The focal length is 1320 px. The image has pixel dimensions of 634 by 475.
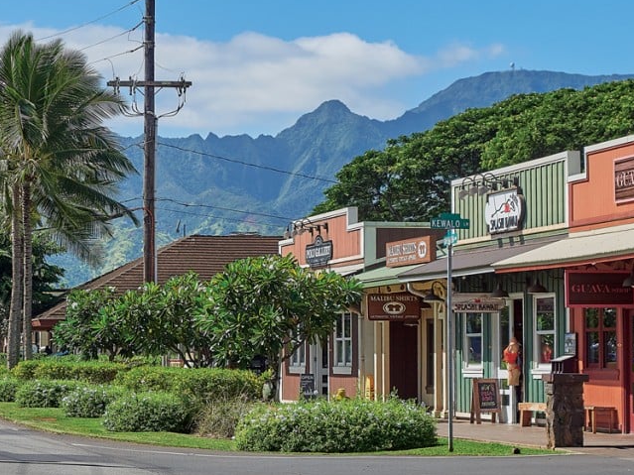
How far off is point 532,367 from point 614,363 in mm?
2586

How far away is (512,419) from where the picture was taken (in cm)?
2739

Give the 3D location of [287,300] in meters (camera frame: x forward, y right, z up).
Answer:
(27.00, -0.61, -1.30)

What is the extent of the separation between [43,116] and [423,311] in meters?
13.5

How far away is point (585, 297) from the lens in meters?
23.2

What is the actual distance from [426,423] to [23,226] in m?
22.4

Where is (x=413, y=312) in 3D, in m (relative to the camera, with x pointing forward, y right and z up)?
(31.66, 2.30, -1.80)

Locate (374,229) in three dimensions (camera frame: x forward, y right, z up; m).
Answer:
(35.88, 1.56, 0.22)

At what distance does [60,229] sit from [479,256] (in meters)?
18.6

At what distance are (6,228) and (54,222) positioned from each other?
658 centimetres

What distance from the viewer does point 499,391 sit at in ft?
90.9

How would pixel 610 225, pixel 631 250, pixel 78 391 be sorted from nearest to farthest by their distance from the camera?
pixel 631 250, pixel 610 225, pixel 78 391

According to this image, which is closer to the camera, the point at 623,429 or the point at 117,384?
the point at 623,429

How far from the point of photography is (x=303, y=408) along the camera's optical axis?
20.7 meters

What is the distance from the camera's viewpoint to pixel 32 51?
128ft

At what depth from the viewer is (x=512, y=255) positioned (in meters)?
26.1

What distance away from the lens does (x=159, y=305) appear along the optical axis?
29454mm

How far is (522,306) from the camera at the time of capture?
27537mm

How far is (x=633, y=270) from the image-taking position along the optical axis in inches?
928

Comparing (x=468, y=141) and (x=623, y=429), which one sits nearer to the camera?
(x=623, y=429)

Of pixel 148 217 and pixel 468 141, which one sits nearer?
pixel 148 217

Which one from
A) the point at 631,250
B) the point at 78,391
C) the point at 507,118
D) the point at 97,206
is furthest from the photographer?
the point at 507,118

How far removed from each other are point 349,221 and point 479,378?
9.65 meters
